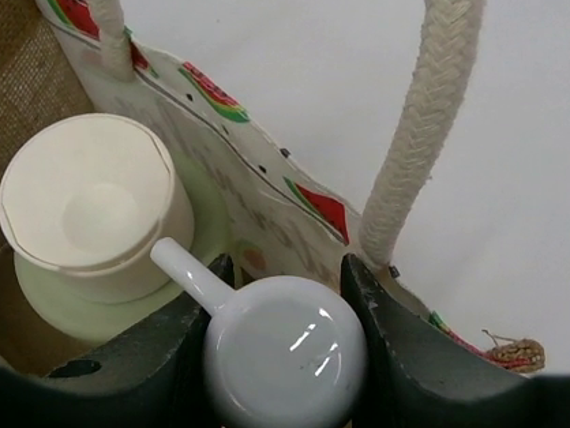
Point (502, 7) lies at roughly 37.9 cm from the camera.
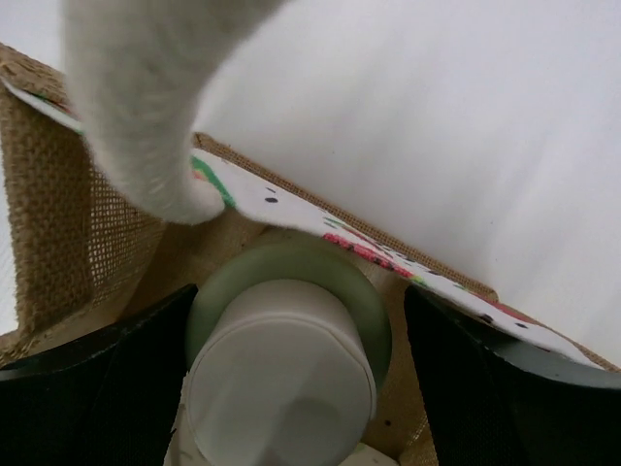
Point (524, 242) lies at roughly 24.2 cm from the camera.
